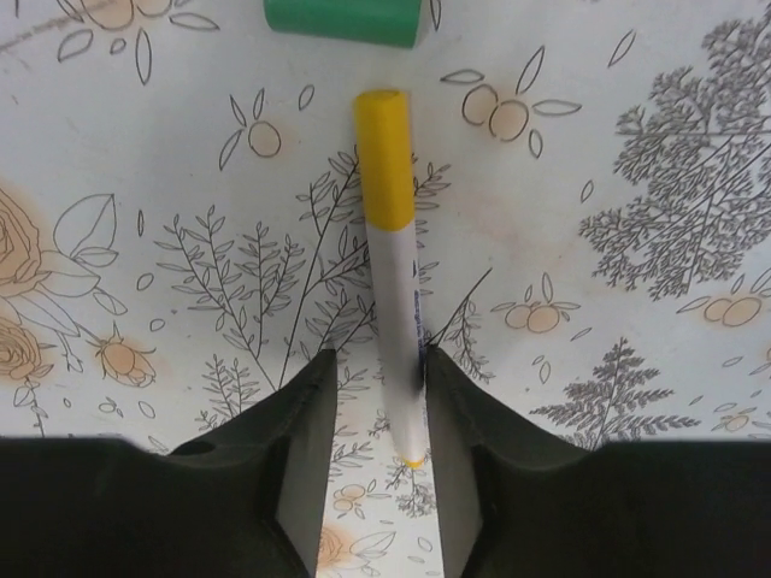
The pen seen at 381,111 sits 102 mm from the camera.
